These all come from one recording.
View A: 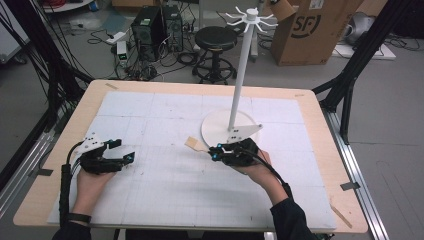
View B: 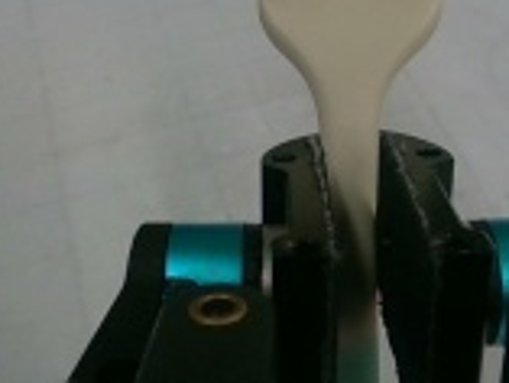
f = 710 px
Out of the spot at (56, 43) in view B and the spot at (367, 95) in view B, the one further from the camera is the spot at (56, 43) in view B.
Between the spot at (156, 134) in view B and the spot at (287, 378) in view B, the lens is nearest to the spot at (287, 378) in view B.
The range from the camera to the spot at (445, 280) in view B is 7.2 centimeters.
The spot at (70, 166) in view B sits 23.3 centimeters from the camera.
